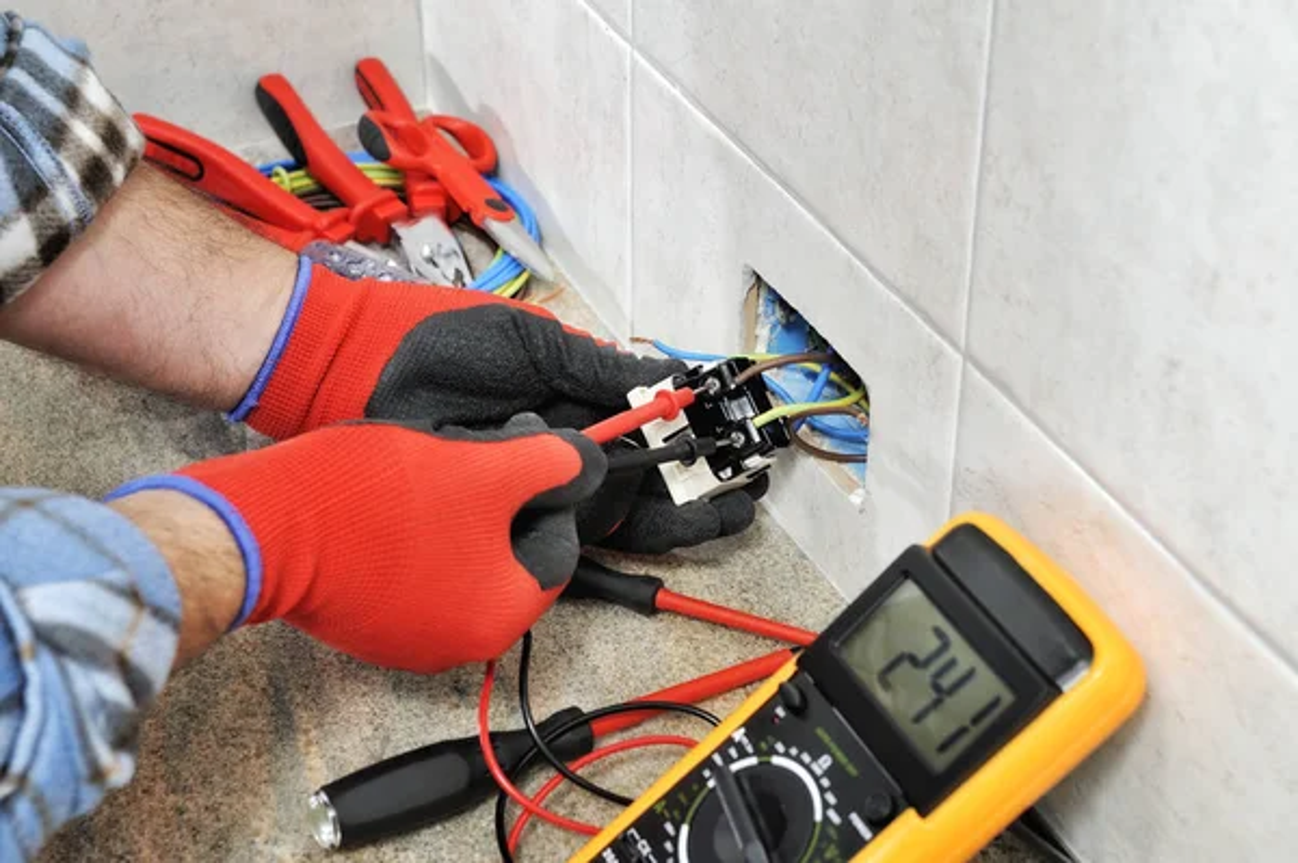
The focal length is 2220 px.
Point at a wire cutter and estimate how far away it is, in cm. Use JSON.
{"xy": [262, 202], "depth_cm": 107.2}
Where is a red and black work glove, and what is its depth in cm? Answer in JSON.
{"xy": [466, 386], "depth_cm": 88.0}
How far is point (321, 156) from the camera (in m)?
1.103
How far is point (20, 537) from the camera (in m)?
0.697
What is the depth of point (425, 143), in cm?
109.3
